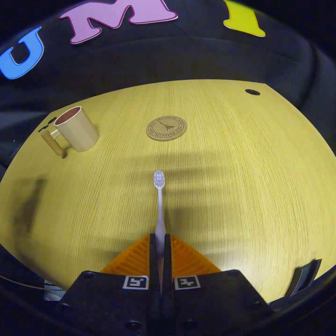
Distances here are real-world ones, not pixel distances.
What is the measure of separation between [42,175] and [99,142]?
0.198 m

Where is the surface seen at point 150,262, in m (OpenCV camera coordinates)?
(-0.010, 0.069, 0.079)

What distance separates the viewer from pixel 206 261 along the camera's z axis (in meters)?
0.079

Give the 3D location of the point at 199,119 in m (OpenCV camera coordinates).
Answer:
(0.074, -0.126, 0.327)

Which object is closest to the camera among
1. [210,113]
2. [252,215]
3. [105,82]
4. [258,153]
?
[252,215]

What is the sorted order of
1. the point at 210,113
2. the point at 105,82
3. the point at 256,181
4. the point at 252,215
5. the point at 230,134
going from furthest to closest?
the point at 105,82
the point at 210,113
the point at 230,134
the point at 256,181
the point at 252,215

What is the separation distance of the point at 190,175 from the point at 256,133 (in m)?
0.190

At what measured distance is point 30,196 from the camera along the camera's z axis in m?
0.260

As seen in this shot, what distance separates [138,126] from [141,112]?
2.88 inches

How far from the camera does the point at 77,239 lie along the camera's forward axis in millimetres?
191

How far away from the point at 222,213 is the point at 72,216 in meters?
0.252

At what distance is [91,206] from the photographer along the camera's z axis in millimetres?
228

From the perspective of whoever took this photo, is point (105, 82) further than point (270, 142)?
Yes

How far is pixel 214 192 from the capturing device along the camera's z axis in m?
0.216

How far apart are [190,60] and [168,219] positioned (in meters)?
0.558

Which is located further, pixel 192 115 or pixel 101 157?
pixel 192 115

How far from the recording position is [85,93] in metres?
0.509

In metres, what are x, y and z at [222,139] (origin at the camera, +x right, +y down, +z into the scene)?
(0.107, -0.063, 0.279)

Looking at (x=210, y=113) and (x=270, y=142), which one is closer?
(x=270, y=142)

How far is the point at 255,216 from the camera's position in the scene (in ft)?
0.595

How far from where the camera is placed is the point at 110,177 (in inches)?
10.30

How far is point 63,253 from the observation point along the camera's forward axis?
0.569ft

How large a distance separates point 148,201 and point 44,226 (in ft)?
0.769
